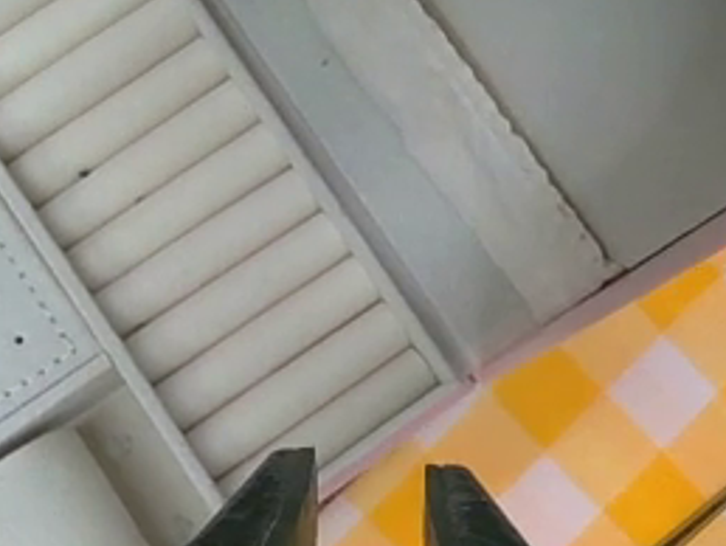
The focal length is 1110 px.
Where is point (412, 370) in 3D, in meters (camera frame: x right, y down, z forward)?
(0.012, 0.024, 0.265)

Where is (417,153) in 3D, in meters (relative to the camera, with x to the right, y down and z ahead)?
(0.013, -0.028, 0.266)

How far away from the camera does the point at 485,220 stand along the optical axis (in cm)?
26.1

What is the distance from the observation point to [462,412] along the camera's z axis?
0.330 m

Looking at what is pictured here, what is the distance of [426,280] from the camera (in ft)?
0.894

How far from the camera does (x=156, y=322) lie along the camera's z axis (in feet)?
0.879

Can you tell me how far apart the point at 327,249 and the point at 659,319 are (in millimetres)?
121

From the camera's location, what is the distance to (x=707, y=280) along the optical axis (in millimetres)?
341

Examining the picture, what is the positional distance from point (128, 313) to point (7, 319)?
1.10 inches

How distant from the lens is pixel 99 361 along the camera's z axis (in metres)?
0.262

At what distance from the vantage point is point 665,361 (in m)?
0.337

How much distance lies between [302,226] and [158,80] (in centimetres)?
5.1

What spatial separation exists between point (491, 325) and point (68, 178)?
109 mm

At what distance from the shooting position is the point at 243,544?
0.354 feet

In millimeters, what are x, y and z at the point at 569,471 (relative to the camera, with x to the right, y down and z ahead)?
(63, 60, 330)

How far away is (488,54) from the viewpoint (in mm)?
238

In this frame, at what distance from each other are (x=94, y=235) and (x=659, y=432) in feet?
0.584

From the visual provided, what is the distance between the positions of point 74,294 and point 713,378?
19.3 centimetres
